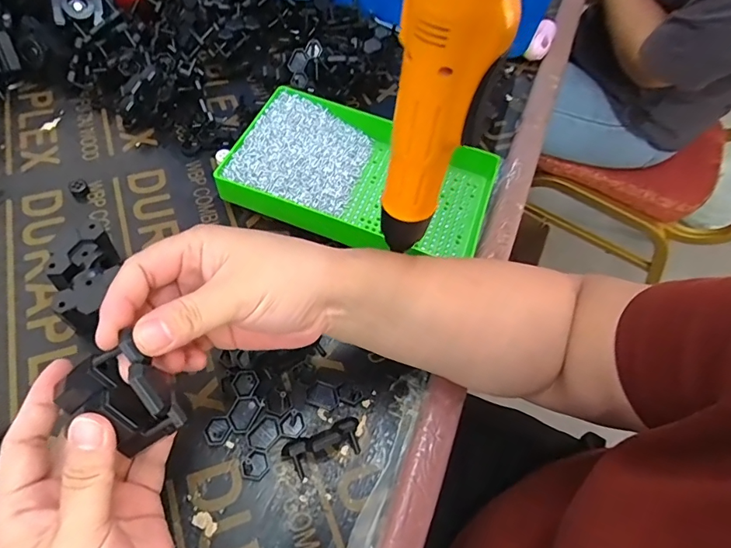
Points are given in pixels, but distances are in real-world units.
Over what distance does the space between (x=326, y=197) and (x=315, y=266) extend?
0.190 metres

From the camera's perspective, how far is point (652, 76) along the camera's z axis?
0.801 meters

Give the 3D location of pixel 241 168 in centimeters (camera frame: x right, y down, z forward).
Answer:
(-11.8, -10.0, 42.5)

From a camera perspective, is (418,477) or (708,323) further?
(418,477)

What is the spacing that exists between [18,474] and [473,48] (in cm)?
28.5

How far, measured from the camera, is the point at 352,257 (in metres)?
0.280

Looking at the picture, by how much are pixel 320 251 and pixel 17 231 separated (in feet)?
1.048

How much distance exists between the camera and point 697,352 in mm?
260

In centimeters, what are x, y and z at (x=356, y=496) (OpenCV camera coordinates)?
(-0.7, 15.8, 32.9)

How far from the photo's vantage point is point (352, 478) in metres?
0.334

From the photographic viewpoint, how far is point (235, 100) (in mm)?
521

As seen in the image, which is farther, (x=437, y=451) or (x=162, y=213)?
(x=162, y=213)

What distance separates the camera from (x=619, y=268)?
4.136ft

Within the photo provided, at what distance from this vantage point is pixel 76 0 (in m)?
0.468

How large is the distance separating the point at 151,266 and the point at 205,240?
0.102 feet

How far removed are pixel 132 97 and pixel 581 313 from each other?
1.522ft

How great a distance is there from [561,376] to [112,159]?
0.465 metres

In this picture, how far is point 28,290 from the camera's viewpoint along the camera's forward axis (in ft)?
1.206

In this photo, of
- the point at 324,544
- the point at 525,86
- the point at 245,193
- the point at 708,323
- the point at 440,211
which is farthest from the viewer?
the point at 525,86

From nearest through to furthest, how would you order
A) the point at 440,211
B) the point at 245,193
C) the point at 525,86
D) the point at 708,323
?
the point at 708,323 → the point at 245,193 → the point at 440,211 → the point at 525,86

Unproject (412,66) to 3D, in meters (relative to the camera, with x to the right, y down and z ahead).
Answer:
(0.019, -0.090, 0.202)

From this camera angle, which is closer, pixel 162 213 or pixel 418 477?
pixel 418 477

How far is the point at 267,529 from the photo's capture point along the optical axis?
0.307 m
